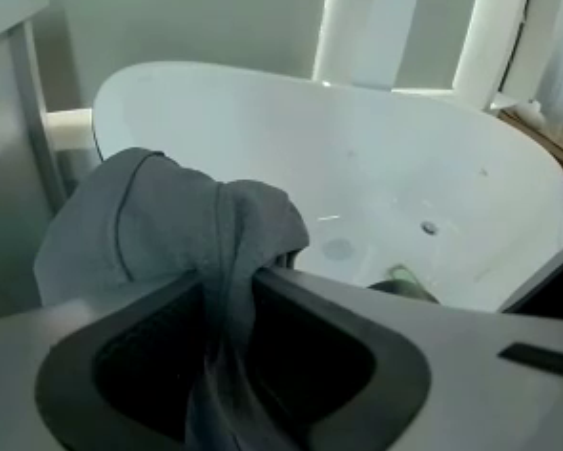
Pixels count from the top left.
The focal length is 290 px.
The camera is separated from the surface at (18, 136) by 33 cm.
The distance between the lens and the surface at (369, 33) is 71 cm.
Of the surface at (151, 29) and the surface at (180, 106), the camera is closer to the surface at (180, 106).
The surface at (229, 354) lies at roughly 12 cm from the camera.
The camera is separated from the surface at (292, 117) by 71 cm.
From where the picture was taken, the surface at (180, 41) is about 61 cm away.
